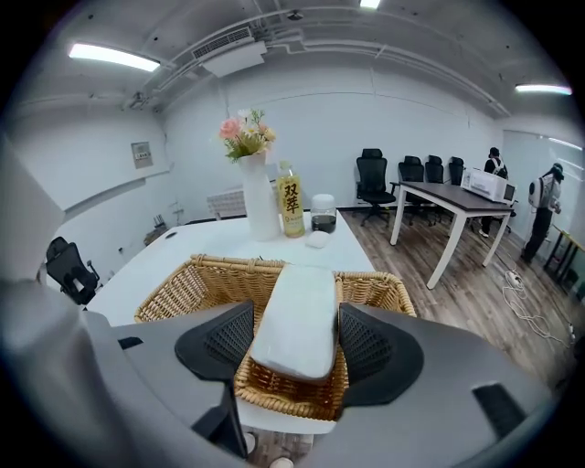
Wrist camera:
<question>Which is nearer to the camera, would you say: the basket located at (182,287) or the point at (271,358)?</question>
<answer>The point at (271,358)</answer>
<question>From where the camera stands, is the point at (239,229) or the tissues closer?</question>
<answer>The tissues</answer>
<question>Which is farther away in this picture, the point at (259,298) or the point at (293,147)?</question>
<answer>The point at (293,147)</answer>
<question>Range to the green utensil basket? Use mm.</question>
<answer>Can't see any green utensil basket</answer>
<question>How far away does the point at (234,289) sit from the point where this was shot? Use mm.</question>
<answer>205 millimetres</answer>
